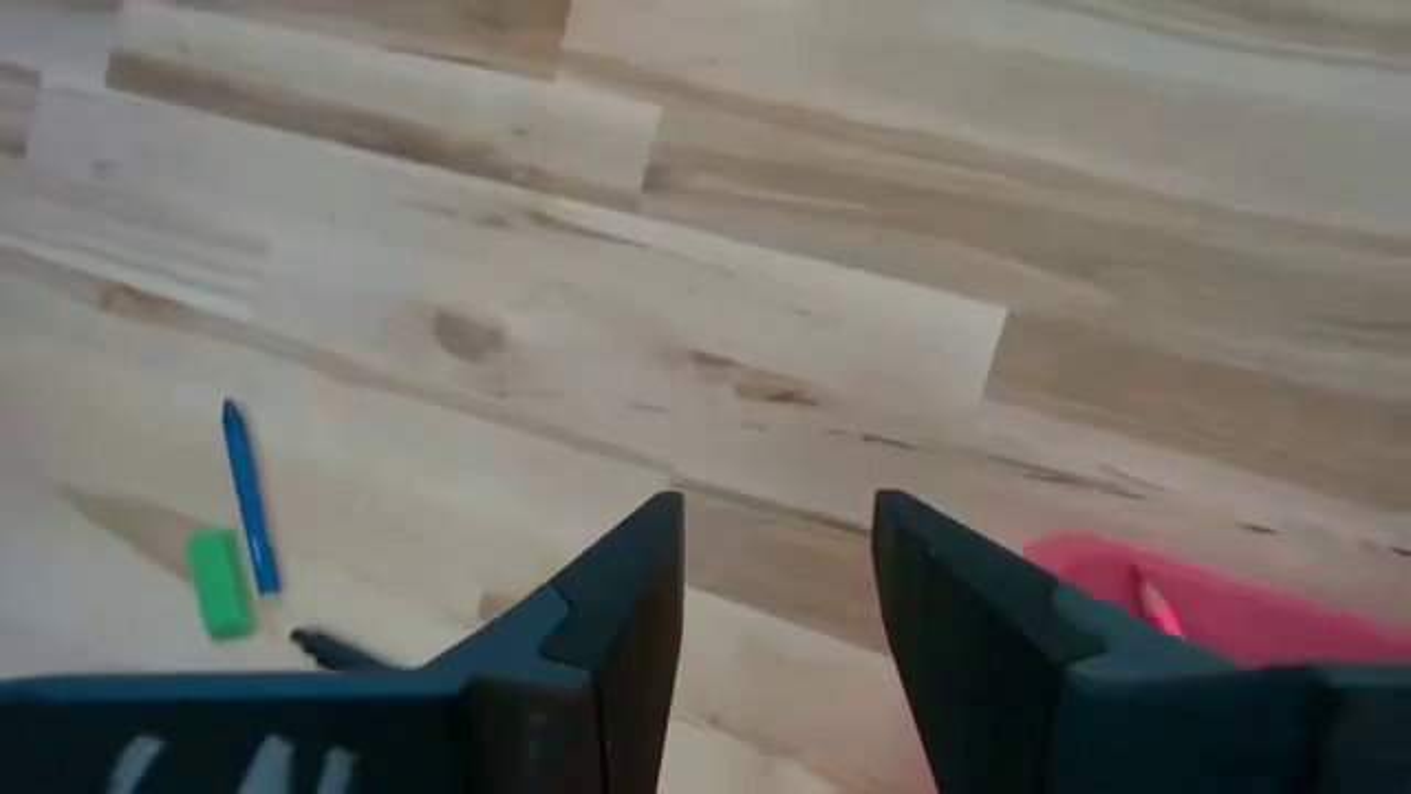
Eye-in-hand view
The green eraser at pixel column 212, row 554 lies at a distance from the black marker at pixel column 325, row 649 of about 72 millimeters.
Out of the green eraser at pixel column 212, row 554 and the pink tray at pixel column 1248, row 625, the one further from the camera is the green eraser.
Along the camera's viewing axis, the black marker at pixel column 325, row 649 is 308 millimeters out.
